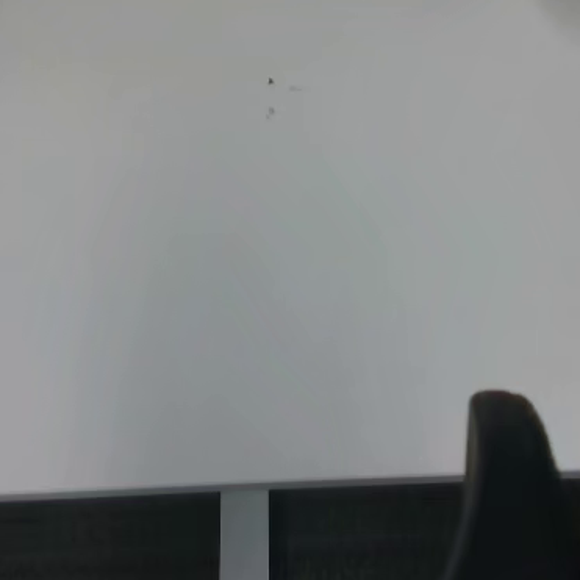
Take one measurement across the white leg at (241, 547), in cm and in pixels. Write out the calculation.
Real size ~ 6.5 cm
Opposite edges: (219, 547), (268, 547)
Size in the image = 268 - 219 = 49 px
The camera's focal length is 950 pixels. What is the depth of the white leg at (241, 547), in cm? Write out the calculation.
Depth = focal length * real size / size in the image = 950 * 6.5 / 49 = 126.0 cm
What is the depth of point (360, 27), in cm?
58.6
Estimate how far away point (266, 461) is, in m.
0.476
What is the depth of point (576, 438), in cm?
47.4
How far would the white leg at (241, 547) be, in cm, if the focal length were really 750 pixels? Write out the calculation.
Depth = focal length * real size / size in the image = 750 * 6.5 / 49 = 99.5 cm
